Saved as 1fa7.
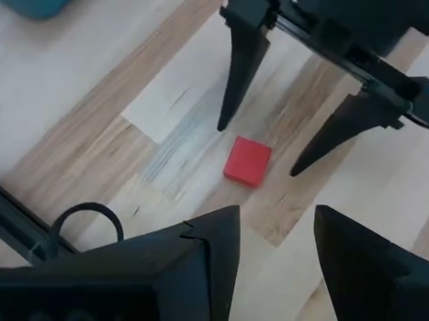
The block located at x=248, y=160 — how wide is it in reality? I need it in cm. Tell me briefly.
It measures about 3.1 cm.
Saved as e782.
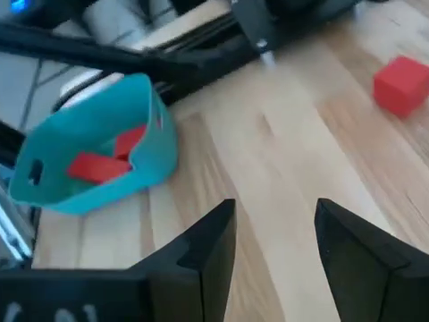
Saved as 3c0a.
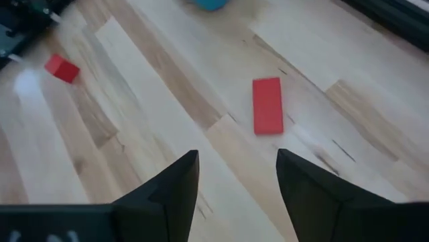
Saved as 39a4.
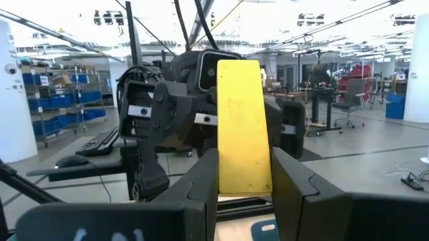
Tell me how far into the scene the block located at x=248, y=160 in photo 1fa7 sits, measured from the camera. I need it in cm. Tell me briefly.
22.4 cm, roughly.
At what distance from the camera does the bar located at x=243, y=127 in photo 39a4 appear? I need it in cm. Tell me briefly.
11.3 cm or so.
